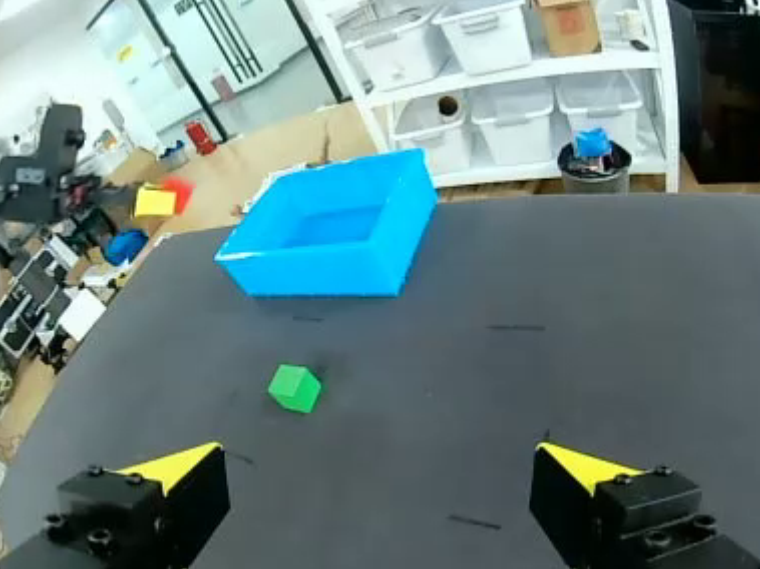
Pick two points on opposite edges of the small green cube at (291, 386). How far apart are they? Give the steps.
Physical span ≈ 4.4 cm
Opposite edges: (273, 377), (318, 400)
Apparent span = √((318 − 273)² + (400 − 377)²) = 51 px
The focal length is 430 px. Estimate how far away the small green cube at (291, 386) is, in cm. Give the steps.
Distance from the camera = focal length × physical span / apparent span = 430 × 4.4 / 51 = 37.1 cm
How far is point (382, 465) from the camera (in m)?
0.298
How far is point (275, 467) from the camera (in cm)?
33.0
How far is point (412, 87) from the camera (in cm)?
136.1
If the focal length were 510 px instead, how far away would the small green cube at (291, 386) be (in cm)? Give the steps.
Distance from the camera = focal length × physical span / apparent span = 510 × 4.4 / 51 = 44.0 cm
